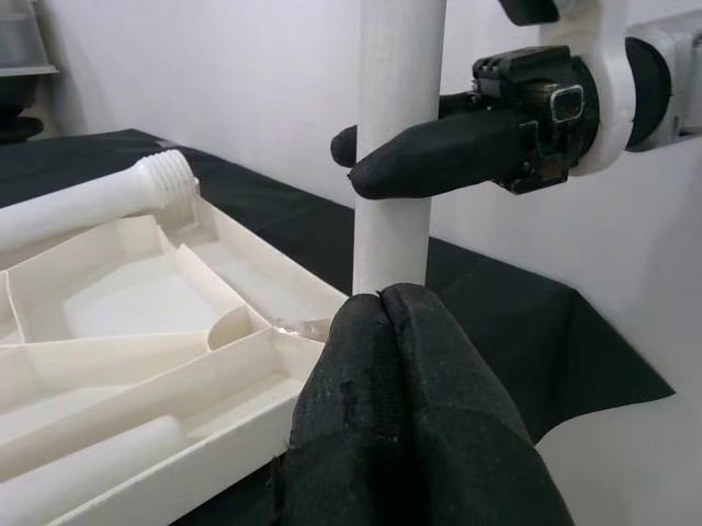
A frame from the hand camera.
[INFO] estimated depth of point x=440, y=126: 6.4 in
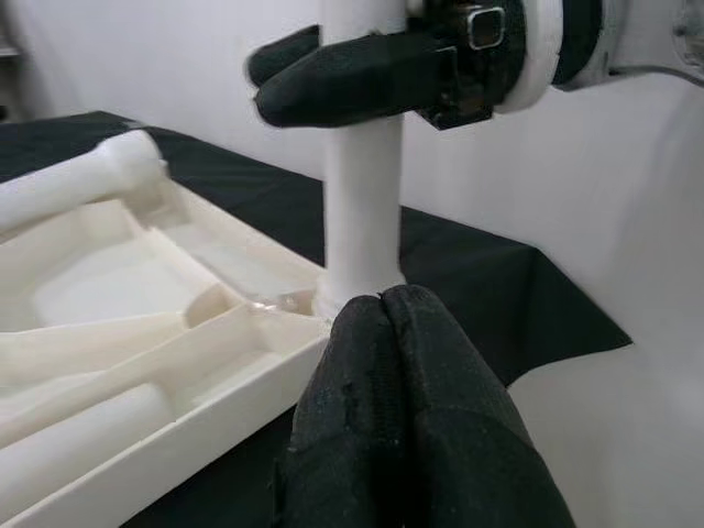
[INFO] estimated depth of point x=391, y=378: 2.7 in
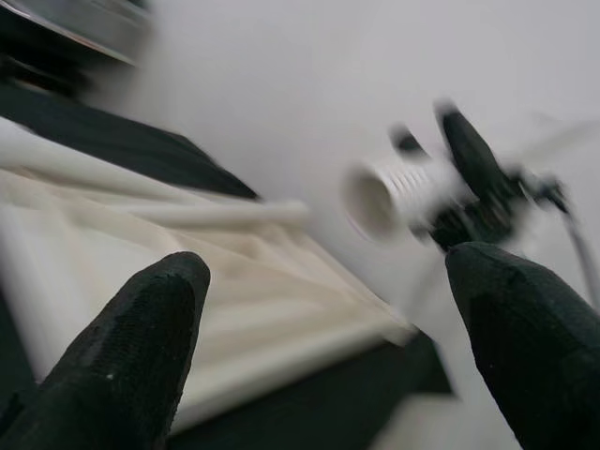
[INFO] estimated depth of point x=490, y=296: 3.1 in
